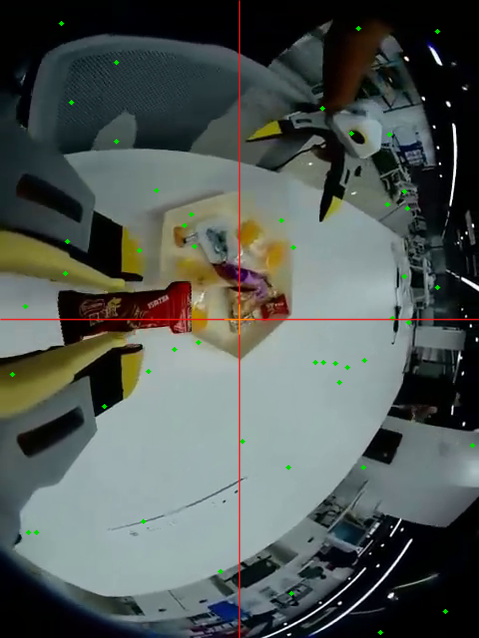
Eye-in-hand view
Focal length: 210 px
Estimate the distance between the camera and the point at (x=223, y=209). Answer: 26.7cm
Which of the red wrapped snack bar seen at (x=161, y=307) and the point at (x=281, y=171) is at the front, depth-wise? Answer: the red wrapped snack bar seen at (x=161, y=307)
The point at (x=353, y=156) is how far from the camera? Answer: 22.1cm
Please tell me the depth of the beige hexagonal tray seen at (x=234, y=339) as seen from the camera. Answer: 28.6cm
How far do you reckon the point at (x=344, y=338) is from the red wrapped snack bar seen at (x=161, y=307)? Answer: 50.0cm
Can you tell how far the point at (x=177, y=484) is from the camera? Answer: 24.9cm
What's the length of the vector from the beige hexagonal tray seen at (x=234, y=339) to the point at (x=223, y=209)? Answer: 18.1cm
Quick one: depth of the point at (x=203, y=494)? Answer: 27.6cm
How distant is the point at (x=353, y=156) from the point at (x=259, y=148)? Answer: 17.2cm
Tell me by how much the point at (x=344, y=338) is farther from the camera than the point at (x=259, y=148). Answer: 20.0cm
